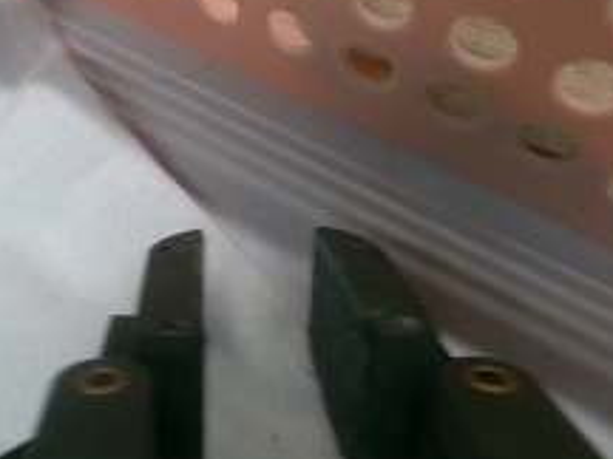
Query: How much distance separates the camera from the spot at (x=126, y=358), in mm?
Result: 73 millimeters
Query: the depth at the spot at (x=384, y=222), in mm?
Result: 122 millimeters
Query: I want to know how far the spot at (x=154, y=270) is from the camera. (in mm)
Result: 86 millimeters
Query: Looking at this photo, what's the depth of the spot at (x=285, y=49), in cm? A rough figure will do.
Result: 11 centimeters
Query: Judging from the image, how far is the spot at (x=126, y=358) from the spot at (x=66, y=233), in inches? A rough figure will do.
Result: 2 inches
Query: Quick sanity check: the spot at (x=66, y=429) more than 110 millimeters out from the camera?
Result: No
